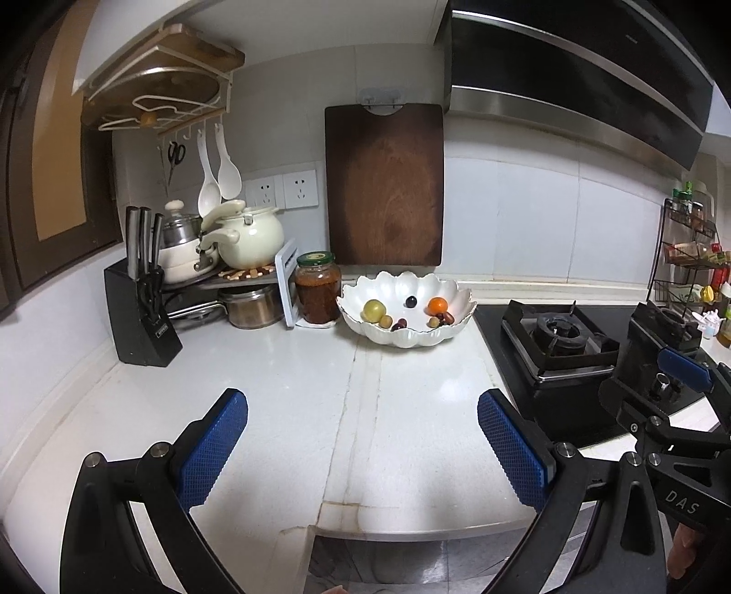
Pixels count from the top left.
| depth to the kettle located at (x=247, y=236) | 0.541 m. |
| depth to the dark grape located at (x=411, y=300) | 0.646 m. |
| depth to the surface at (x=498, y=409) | 0.091 m. |
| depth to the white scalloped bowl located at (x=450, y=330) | 0.473 m. |
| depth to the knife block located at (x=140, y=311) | 0.417 m. |
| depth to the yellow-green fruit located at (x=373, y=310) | 0.580 m. |
